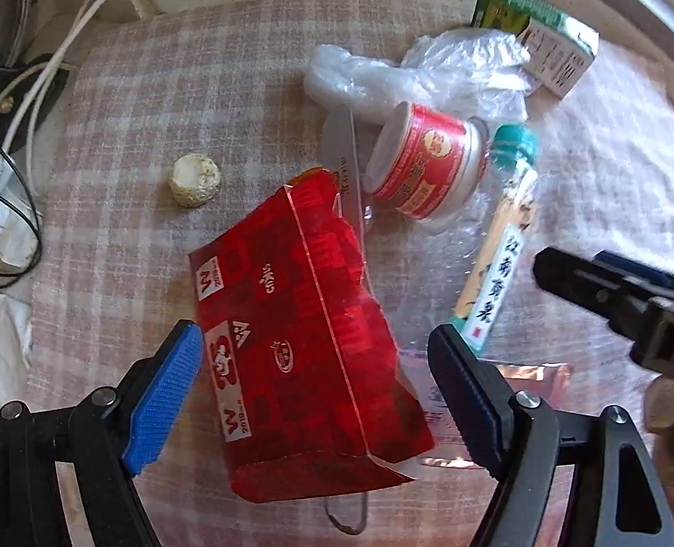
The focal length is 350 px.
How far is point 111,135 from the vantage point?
0.226 m

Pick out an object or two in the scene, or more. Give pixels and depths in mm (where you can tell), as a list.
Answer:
- pink checked cloth (128, 116): 230 mm
- red yogurt cup (424, 168): 158 mm
- green milk carton (536, 25): 186 mm
- red carton box (305, 347): 126 mm
- crumpled clear plastic bag (424, 70)

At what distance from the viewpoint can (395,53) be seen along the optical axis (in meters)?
0.242

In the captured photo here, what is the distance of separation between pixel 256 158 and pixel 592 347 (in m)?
0.270

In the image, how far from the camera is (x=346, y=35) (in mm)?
245

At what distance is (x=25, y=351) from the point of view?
0.196 metres

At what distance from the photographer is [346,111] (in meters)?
0.173

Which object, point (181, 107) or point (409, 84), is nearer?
point (409, 84)

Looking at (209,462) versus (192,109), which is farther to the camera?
(192,109)

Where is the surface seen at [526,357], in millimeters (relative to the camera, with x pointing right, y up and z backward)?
(121, -56, -196)

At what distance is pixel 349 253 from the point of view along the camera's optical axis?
140 millimetres

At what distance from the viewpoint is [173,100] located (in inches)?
9.18

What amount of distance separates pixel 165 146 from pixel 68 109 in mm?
154

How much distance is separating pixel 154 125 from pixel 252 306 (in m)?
0.188

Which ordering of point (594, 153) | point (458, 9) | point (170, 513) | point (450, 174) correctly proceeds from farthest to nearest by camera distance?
point (458, 9), point (594, 153), point (170, 513), point (450, 174)

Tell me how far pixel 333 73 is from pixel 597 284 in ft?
0.625

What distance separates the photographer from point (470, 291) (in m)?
0.159

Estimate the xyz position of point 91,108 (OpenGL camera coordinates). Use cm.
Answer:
(-21.8, 14.2, -22.8)
